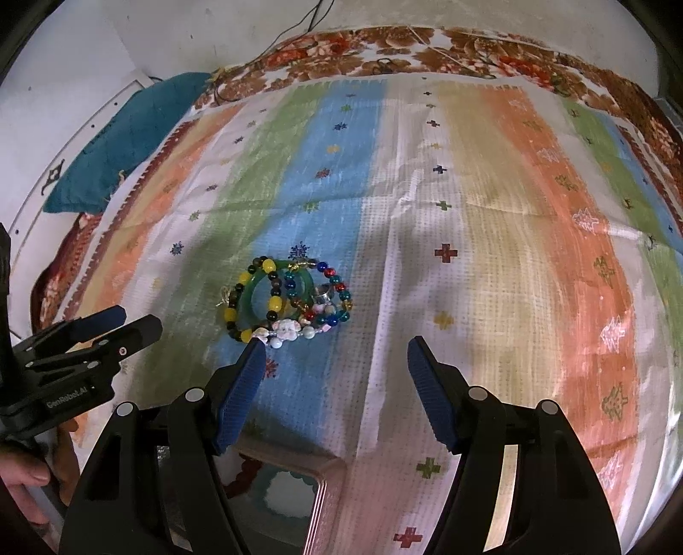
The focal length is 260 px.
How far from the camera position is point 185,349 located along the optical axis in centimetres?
22.9

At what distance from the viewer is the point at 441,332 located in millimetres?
190

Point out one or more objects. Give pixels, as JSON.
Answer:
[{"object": "tangled bracelets", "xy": [290, 303]}]

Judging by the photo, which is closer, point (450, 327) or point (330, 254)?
point (450, 327)

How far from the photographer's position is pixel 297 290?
231 millimetres

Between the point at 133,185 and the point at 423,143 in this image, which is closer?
the point at 423,143

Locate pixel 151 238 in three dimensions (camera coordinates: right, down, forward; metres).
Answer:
(-0.302, -0.065, 0.336)

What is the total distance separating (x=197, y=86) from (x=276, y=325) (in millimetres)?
916

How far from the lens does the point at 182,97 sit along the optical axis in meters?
0.59

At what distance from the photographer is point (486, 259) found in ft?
0.68

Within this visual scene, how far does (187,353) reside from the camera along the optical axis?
0.23 metres

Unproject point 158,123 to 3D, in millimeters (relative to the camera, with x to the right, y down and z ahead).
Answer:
(-552, -470, 543)

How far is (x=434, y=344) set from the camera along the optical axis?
187 millimetres

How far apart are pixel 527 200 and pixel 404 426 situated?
25.7 cm

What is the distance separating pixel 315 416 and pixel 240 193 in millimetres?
297

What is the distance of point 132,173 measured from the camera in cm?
49.8

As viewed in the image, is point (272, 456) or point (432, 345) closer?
point (272, 456)

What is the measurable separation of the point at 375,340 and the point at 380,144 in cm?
25.7
